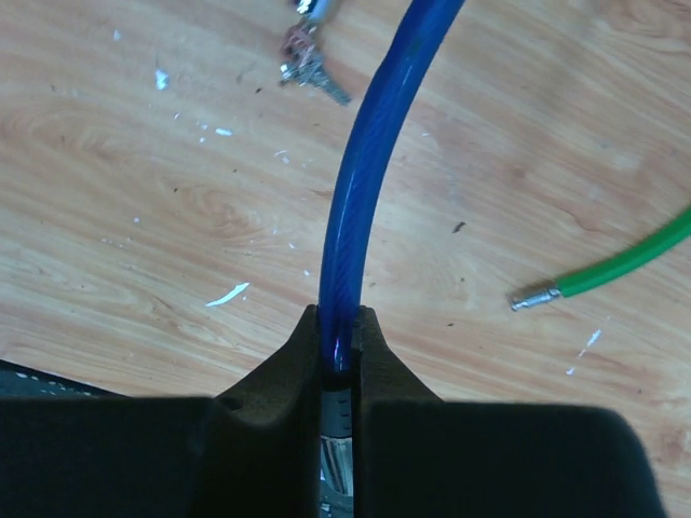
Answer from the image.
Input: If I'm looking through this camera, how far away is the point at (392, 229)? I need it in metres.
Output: 0.293 metres
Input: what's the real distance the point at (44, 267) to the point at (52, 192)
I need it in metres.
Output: 0.052 metres
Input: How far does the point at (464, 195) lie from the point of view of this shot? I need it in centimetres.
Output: 28.4 centimetres
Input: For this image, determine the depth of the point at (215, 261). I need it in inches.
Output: 11.8 inches
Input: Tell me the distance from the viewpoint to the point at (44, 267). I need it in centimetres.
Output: 30.1 centimetres
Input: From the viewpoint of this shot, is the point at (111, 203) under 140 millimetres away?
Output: no
